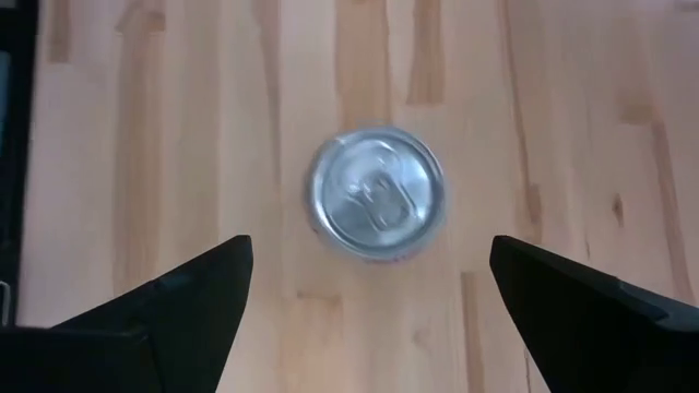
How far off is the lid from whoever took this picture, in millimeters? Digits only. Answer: 144
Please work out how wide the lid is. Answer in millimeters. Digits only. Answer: 55
